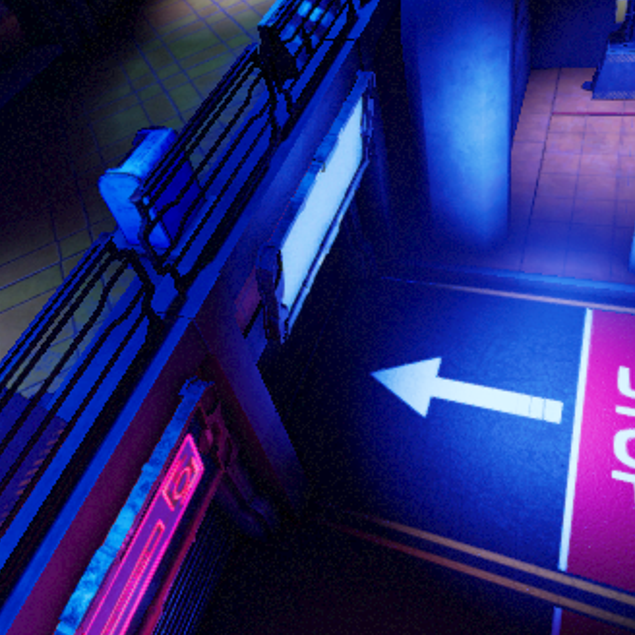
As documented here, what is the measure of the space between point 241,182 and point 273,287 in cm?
136

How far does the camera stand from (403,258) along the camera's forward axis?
1217 centimetres

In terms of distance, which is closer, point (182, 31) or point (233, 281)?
point (233, 281)

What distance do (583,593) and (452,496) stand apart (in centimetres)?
187

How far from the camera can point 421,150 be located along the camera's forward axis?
10.6 m

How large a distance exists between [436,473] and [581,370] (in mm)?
2845

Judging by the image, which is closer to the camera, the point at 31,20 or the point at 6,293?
the point at 6,293

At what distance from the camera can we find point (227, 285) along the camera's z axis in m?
6.31

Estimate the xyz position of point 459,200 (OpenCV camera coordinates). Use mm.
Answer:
(2439, -2115, 11023)

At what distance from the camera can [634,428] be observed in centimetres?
953

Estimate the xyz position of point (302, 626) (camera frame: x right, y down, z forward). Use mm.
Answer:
(-253, 4006, 8634)

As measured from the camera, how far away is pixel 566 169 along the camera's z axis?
42.3 feet

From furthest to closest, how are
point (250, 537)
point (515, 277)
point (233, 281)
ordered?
point (515, 277)
point (250, 537)
point (233, 281)

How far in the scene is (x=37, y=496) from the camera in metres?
4.88

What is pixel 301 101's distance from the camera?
7746 millimetres

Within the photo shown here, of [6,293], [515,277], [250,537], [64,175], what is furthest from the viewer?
[515,277]

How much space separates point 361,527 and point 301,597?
4.09 feet

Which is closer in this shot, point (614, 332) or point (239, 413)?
point (239, 413)

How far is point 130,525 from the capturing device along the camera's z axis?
4.76 meters

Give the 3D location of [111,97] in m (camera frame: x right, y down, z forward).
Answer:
(-3.49, -3.72, 9.80)

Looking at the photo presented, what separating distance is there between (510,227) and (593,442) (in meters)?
4.40

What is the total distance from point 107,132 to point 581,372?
8.25 m

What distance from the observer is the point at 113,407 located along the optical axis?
5.23 meters
